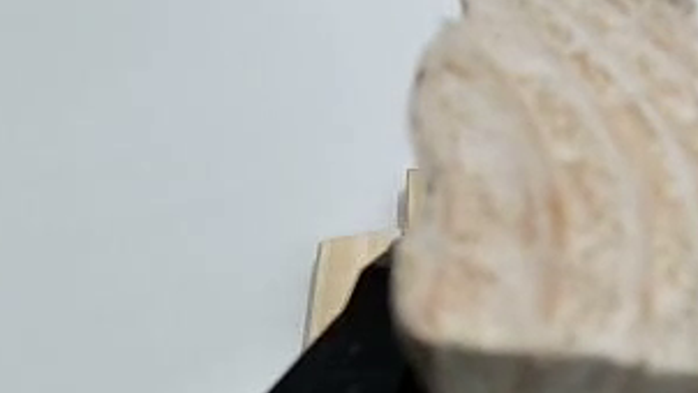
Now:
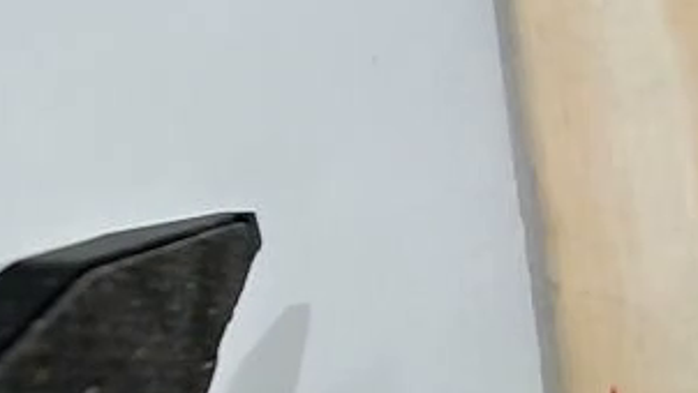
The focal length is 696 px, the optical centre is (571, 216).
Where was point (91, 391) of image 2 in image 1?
on the gripper
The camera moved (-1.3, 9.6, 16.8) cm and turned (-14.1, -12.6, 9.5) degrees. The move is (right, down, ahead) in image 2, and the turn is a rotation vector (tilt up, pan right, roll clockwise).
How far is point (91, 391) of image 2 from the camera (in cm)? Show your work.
Same point in image 1: it moves with the camera, so can't triangulate
Estimated depth ≈ 6.6 cm
